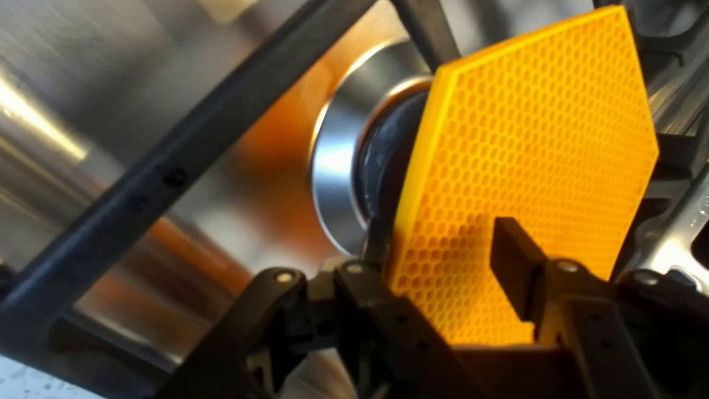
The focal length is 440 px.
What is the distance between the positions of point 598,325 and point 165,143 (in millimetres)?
106

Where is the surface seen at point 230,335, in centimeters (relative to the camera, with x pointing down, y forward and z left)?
(3.0, 9.7, 2.7)

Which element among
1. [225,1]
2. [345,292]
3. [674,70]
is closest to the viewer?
[345,292]

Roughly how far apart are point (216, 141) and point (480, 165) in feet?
0.319

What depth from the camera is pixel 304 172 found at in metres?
0.206

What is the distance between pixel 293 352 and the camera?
117mm

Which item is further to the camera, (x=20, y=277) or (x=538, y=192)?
(x=538, y=192)

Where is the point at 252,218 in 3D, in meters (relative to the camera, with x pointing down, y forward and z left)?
(0.009, 0.197, 0.045)

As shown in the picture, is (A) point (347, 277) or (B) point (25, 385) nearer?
(A) point (347, 277)

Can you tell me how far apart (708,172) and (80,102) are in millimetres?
380

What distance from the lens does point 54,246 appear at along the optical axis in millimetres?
104

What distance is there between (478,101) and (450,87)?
15 millimetres

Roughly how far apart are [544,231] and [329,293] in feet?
0.411

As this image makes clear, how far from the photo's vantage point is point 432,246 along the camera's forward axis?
16.6 cm

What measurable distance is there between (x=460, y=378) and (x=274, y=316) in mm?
47

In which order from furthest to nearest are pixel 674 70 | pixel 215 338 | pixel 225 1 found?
1. pixel 674 70
2. pixel 225 1
3. pixel 215 338

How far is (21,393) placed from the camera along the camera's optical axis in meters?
0.147

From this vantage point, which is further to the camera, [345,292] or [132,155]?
[132,155]

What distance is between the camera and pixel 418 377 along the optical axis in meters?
0.076

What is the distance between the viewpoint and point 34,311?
0.104m

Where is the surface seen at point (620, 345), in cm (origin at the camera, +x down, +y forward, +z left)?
(2.8, 8.6, -5.2)

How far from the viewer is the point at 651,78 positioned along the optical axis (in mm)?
235

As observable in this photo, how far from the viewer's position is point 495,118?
0.160m
